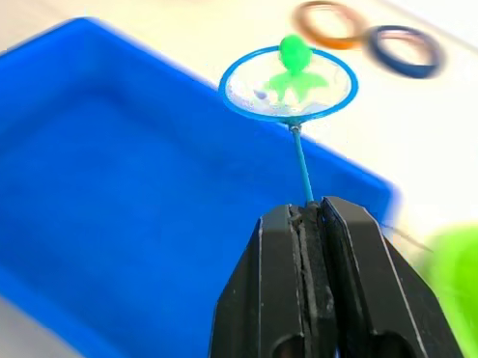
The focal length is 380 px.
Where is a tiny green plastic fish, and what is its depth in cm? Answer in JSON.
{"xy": [295, 53], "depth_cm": 18.8}
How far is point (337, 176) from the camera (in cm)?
26.2
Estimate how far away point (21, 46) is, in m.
0.255
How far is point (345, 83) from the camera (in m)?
0.184
